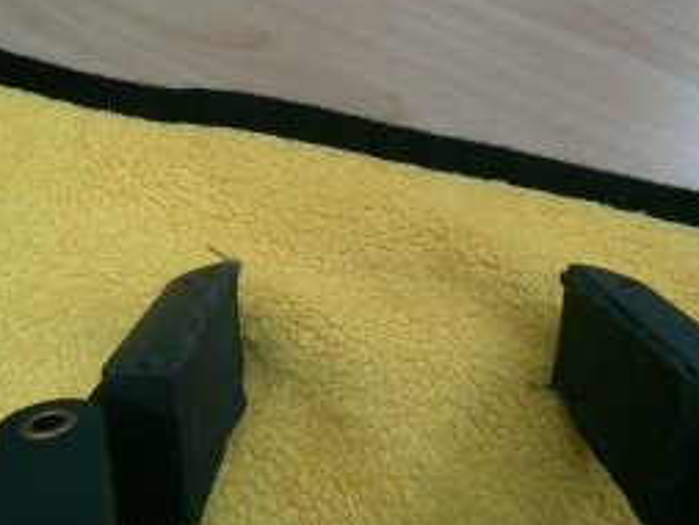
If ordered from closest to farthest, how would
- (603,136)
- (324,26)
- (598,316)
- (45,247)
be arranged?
(598,316)
(45,247)
(603,136)
(324,26)

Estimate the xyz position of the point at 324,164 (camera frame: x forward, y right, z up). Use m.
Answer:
(0.125, -0.005, 0.020)

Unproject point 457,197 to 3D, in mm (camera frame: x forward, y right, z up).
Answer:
(118, 21, 13)

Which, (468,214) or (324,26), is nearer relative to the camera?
(468,214)

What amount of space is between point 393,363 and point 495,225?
0.035 meters

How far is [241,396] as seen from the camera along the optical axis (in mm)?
92

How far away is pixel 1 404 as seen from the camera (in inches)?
3.58

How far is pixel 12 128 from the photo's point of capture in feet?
0.438

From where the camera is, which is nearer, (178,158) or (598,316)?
(598,316)

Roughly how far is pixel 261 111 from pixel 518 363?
0.272ft

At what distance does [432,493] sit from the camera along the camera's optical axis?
8.5 centimetres

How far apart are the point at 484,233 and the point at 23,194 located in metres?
0.090

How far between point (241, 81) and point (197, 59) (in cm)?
1.4

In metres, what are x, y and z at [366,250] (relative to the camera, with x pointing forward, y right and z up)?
(0.109, 0.003, 0.002)

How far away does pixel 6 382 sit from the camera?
92mm

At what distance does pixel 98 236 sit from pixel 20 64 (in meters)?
0.069

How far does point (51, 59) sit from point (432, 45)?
0.098 m

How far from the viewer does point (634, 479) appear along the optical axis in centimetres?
7.5

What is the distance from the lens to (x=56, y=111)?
5.38 inches

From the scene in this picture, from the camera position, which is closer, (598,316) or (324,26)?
(598,316)

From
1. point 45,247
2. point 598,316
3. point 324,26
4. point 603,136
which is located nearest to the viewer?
point 598,316

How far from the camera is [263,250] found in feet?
0.357

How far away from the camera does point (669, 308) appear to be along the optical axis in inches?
3.21
